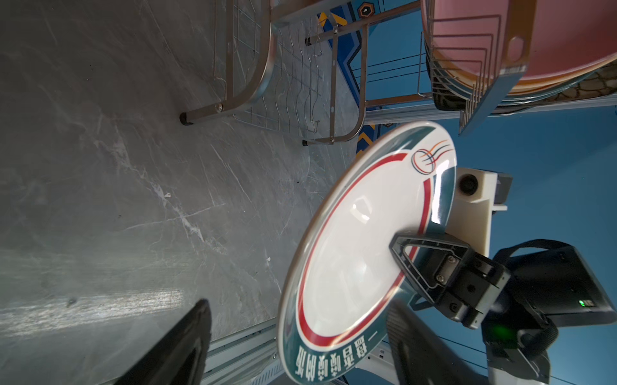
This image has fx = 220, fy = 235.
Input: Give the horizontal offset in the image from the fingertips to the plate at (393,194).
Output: right 75 millimetres
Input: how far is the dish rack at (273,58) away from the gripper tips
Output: 203 millimetres
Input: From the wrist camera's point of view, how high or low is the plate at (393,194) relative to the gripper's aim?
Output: up 7 millimetres
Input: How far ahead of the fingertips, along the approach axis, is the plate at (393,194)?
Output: 89 millimetres
